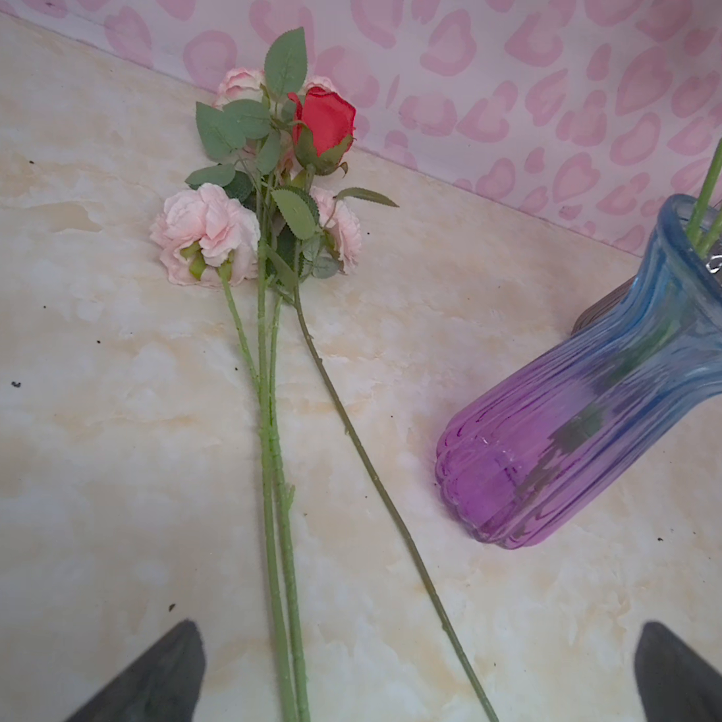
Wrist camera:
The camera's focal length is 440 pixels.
how far is the blue-purple vase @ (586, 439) off the gripper centerline, left or right (mm)?
Answer: right: 98
After a 70 mm push forward along its pointing axis, is the end effector still shy of the blue-purple vase?
Answer: Yes.
